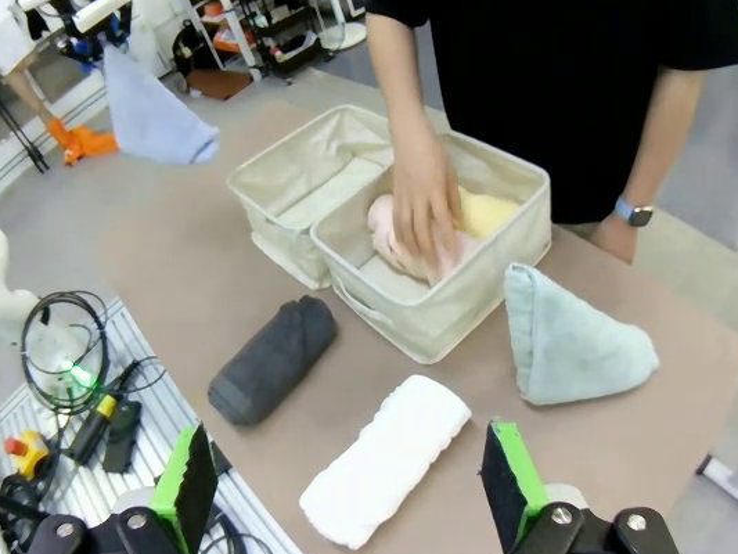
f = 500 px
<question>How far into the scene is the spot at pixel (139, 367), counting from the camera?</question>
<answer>96.7 centimeters</answer>
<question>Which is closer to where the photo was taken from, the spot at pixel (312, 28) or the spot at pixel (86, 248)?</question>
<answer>The spot at pixel (86, 248)</answer>
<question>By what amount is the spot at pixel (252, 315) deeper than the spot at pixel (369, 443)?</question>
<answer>25.2 centimeters</answer>
